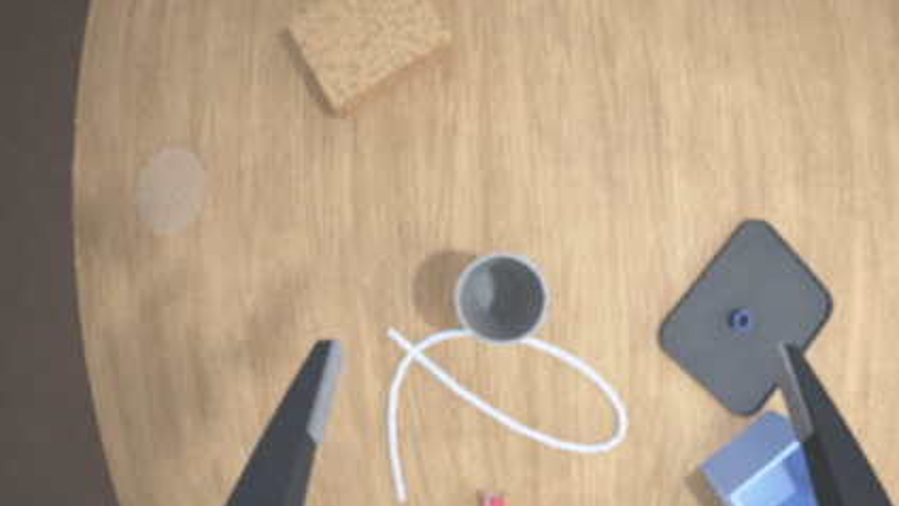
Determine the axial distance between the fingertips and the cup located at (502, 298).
approximately 10.6 in

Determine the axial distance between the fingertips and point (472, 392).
approximately 8.6 in

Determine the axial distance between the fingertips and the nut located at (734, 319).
approximately 10.4 in

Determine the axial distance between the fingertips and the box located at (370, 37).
approximately 14.8 in

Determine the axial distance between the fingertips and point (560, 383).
approximately 8.9 in

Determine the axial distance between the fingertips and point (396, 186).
approximately 13.1 in

